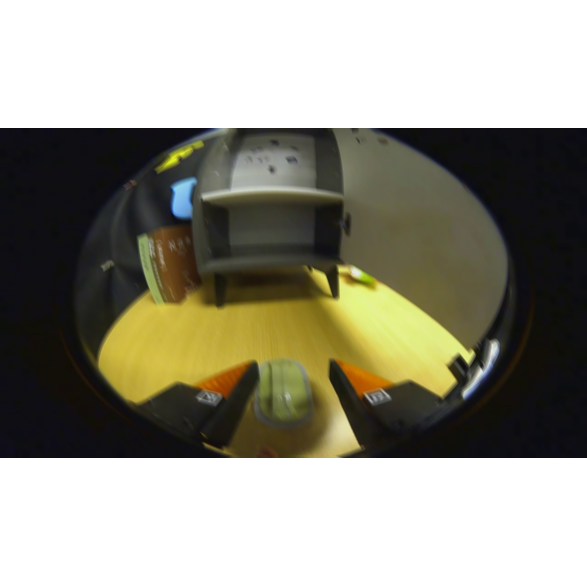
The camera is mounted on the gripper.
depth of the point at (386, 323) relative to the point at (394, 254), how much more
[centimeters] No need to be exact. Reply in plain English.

I'd say 13 cm.

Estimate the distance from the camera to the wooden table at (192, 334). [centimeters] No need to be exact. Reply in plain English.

That's 27 cm.

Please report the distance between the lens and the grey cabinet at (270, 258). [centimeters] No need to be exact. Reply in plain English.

The depth is 35 cm.

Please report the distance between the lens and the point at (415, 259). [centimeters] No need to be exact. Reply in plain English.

Its depth is about 15 cm.

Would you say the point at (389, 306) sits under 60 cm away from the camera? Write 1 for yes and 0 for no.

1

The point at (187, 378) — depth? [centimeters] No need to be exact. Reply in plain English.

Maybe 17 cm.

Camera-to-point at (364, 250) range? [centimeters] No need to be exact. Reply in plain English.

26 cm or so.

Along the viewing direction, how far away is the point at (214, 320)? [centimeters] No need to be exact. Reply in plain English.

33 cm from the camera.

